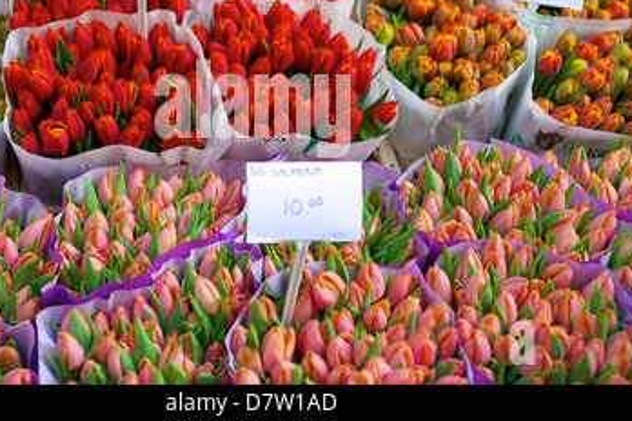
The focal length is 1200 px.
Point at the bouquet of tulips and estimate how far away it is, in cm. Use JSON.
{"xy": [347, 331], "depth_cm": 144.0}
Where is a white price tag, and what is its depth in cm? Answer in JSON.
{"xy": [304, 202], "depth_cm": 138.4}
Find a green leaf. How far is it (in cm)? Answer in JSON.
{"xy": [144, 343], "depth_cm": 140.9}
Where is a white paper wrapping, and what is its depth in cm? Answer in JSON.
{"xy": [109, 155], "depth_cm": 173.1}
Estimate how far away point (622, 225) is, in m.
1.609
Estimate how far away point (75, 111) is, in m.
1.722
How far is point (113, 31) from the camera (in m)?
1.939
